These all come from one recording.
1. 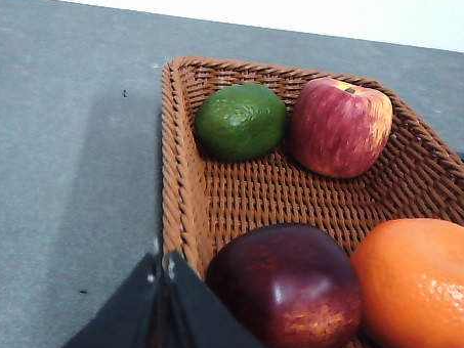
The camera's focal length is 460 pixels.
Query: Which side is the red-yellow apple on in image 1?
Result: Right.
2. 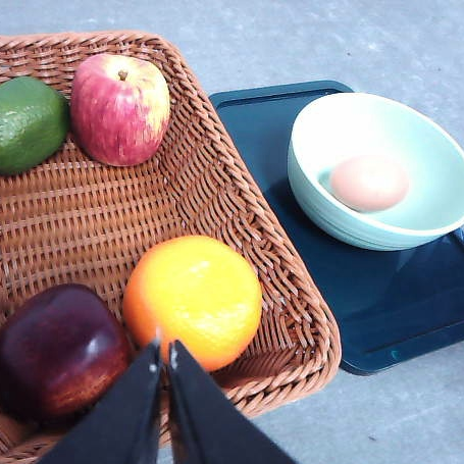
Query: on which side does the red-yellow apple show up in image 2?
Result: Left.
